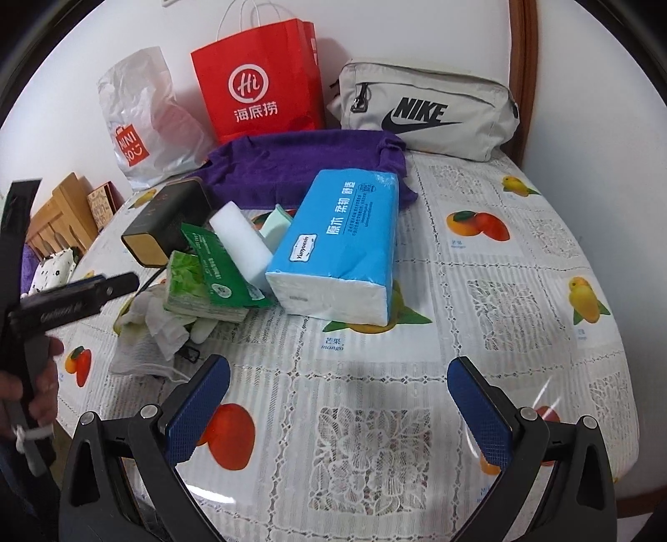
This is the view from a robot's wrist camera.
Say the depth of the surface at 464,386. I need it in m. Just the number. 0.089
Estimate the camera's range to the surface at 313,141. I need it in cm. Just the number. 43.4
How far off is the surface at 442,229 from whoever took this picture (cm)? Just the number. 27.2
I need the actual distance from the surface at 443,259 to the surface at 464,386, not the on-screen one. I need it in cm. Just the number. 17.7
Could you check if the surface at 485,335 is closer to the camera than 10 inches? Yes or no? Yes
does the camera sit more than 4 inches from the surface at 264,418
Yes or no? Yes
